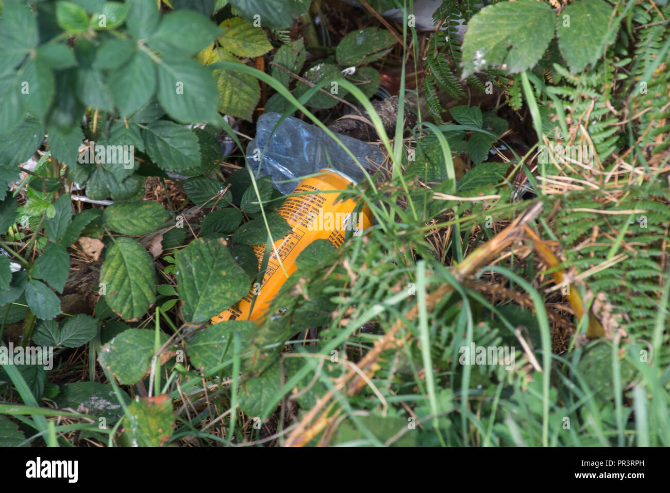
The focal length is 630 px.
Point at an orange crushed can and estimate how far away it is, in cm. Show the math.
Location: (302, 233)
Edge pixels: (218, 322), (350, 178)
Size in pixels = √((350 - 218)² + (322 - 178)²) = 195 px
Actual size ≈ 14.3 cm
Distance from the camera = focal length · actual size / size in pixels = 630 · 14.3 / 195 = 46.2 cm
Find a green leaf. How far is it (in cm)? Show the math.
Location: (207, 279)
Edge pixels: (207, 319), (209, 237)
Size in pixels = √((209 - 207)² + (319 - 237)²) = 82 px
Actual size ≈ 5.3 cm
Distance from the camera = focal length · actual size / size in pixels = 630 · 5.3 / 82 = 40.7 cm
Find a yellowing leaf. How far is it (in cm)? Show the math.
Location: (243, 38)
Edge pixels: (219, 26), (270, 49)
Size in pixels = √((270 - 219)² + (49 - 26)²) = 56 px
Actual size ≈ 4.4 cm
Distance from the camera = focal length · actual size / size in pixels = 630 · 4.4 / 56 = 49.5 cm
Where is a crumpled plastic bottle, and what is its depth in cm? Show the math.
Location: (303, 151)
Edge pixels: (247, 147), (383, 160)
Size in pixels = √((383 - 247)² + (160 - 147)²) = 137 px
Actual size ≈ 12.4 cm
Distance from the camera = focal length · actual size / size in pixels = 630 · 12.4 / 137 = 57.0 cm
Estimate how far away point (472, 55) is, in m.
0.388
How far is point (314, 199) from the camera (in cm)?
46.5
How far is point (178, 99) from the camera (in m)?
0.323
